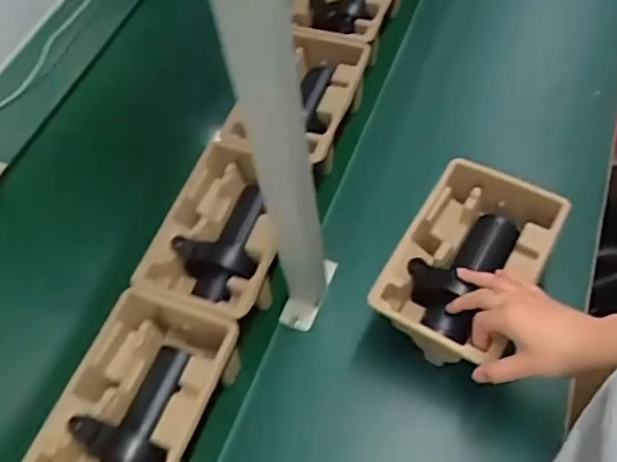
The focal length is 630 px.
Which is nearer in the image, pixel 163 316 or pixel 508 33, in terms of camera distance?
pixel 163 316

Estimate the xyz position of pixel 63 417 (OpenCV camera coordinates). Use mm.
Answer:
(-253, 192, 653)

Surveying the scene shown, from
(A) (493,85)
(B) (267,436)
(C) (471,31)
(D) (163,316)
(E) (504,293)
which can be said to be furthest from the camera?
(A) (493,85)

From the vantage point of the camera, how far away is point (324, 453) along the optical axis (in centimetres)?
82.1

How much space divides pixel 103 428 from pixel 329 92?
1.621ft

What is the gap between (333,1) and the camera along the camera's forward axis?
938mm

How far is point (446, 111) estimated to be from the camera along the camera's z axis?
1147 mm

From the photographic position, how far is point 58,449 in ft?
2.110

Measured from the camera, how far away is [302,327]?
0.782 meters

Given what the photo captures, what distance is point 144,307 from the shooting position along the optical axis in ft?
2.334

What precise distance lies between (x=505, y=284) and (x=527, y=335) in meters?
0.061

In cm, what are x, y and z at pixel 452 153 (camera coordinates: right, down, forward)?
(27.8, -14.9, 120.4)

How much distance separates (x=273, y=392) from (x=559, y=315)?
367 mm

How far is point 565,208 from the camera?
0.698m

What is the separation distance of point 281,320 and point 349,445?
192mm

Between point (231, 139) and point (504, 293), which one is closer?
point (504, 293)

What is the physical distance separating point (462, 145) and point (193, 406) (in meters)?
0.792

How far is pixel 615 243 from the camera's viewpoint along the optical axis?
1261 millimetres

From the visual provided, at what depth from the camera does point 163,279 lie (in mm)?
743

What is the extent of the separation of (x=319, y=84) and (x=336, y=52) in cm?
8.3

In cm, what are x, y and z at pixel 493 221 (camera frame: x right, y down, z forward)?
(21.7, -1.1, 73.6)

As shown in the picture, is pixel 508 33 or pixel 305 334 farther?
pixel 508 33

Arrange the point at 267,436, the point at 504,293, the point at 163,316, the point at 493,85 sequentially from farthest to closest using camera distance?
the point at 493,85 > the point at 267,436 > the point at 163,316 > the point at 504,293
